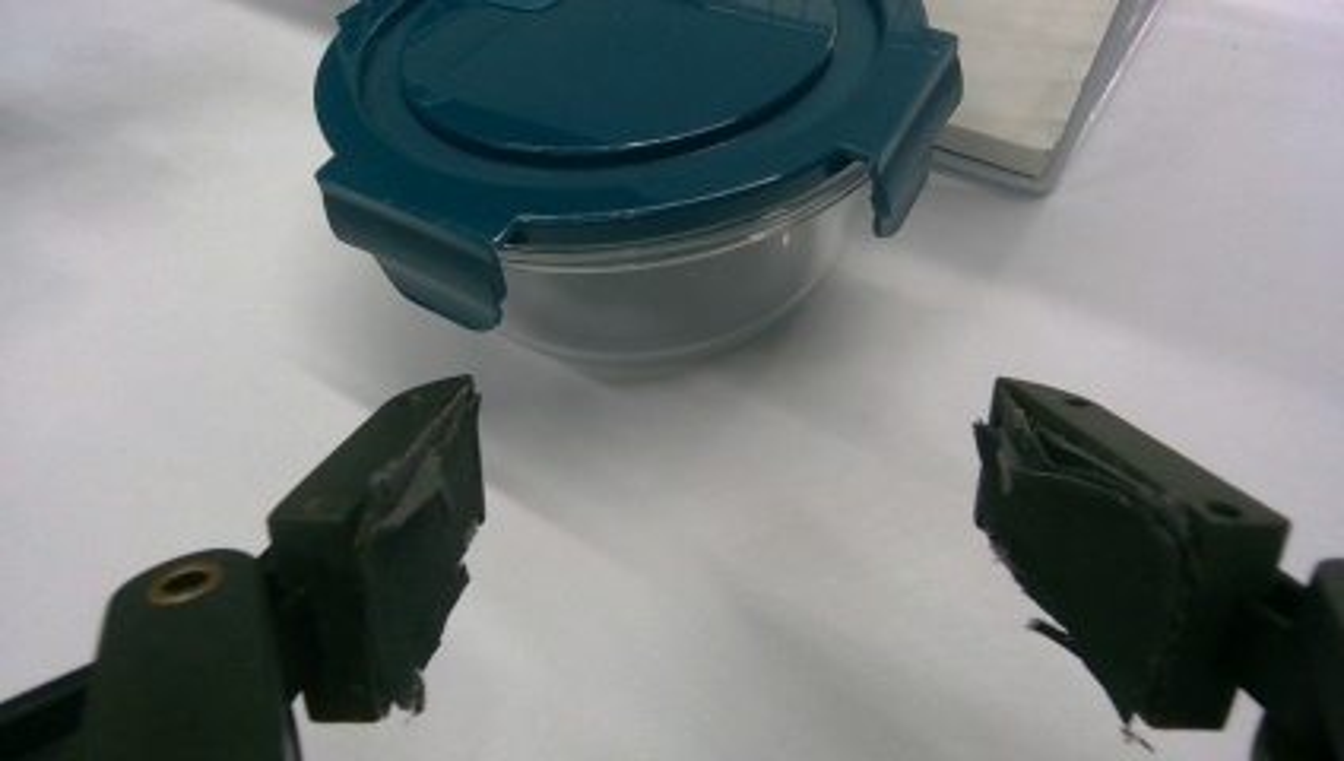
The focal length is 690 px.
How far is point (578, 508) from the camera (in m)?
0.170
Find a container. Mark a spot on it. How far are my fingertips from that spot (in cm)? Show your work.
Where the fingertips would meet: pixel (725, 420), depth ≈ 11.2 cm
Container: pixel (603, 166), depth ≈ 14.0 cm
Forward = object depth - fingertip depth = 14.0 - 11.2 = 2.8 cm
Right of the fingertips ≈ -2.2 cm
Down from the fingertips ≈ -5.0 cm
Distance = √(forward² + right² + down²) = √(2.8² + (-2.2)² + (-5.0)²) = 6.1 cm
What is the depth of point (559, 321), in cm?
18.0
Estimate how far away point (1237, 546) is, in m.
0.062
